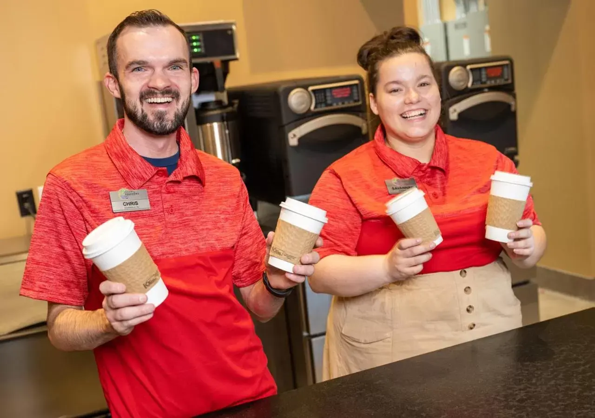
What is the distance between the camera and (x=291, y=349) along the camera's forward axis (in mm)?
2809

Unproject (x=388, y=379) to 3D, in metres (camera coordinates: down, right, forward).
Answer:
(0.30, 0.16, 1.21)

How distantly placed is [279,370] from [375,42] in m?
1.42

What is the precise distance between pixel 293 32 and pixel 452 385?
2708 mm

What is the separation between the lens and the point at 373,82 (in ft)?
6.41

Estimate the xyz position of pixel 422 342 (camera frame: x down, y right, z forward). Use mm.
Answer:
(341, 320, 1761)

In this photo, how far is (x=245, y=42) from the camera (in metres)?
3.46

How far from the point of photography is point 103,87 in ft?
9.81

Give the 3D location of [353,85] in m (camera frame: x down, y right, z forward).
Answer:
(-0.51, 0.23, 2.83)

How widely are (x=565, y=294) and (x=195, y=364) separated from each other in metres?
3.35

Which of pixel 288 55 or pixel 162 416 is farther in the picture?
pixel 288 55

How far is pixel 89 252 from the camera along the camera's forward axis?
1.14m

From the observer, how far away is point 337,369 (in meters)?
1.90

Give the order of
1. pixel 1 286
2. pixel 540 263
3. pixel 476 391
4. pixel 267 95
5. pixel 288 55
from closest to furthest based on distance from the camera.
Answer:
pixel 476 391 → pixel 1 286 → pixel 267 95 → pixel 288 55 → pixel 540 263

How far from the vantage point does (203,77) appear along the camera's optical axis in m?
2.98

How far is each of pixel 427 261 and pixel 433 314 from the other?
5.3 inches

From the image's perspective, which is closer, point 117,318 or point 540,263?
point 117,318

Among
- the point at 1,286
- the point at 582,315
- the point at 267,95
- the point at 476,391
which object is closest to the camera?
the point at 476,391

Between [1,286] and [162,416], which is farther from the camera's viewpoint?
[1,286]

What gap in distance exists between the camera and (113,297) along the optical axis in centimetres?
119

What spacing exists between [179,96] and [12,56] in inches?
65.3

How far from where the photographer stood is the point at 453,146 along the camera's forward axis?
193 centimetres

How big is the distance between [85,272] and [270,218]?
149 cm
